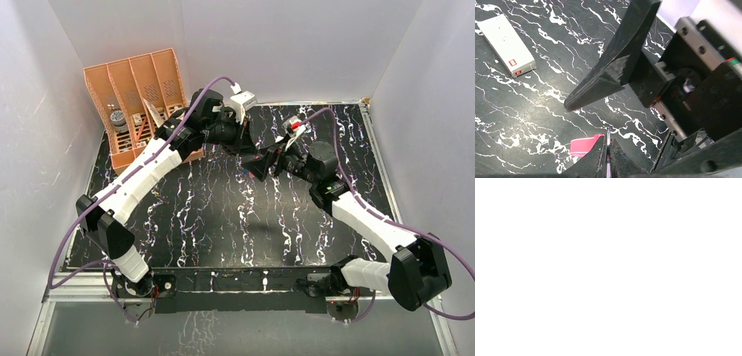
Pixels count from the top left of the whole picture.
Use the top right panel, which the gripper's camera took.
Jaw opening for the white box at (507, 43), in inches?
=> Roughly 2.2 in.
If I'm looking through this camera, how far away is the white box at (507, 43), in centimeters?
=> Roughly 36.8 cm.
